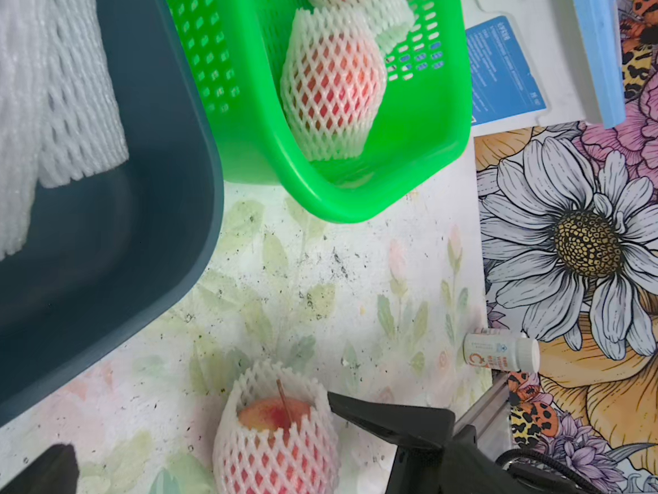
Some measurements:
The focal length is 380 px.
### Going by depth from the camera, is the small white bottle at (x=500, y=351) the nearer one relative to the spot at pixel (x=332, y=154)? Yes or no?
No.

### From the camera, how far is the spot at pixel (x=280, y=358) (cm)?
27.3 cm.

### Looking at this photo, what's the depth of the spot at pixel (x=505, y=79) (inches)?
18.0 in.

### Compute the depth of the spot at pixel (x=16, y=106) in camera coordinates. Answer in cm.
8.7 cm.

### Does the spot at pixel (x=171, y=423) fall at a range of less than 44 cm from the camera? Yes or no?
Yes.

